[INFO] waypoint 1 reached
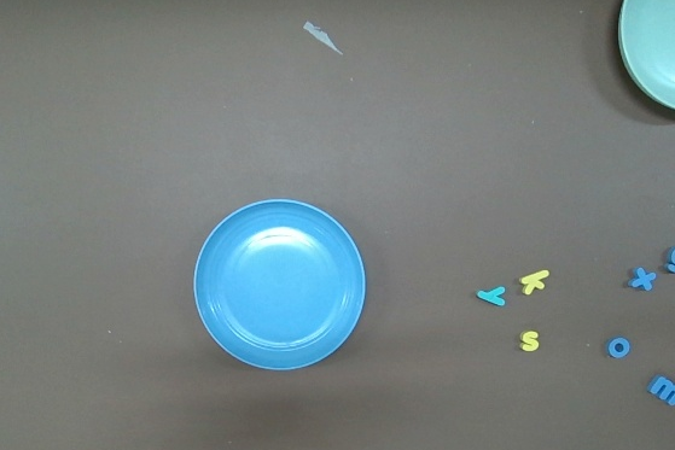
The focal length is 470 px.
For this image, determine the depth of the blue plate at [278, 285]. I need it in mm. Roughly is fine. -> 555
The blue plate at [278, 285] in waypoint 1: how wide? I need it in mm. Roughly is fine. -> 198
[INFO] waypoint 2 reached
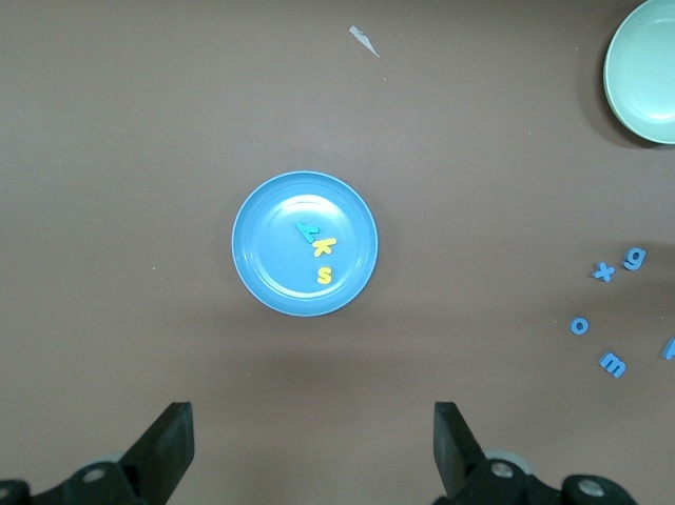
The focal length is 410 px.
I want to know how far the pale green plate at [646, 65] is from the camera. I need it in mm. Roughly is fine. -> 563
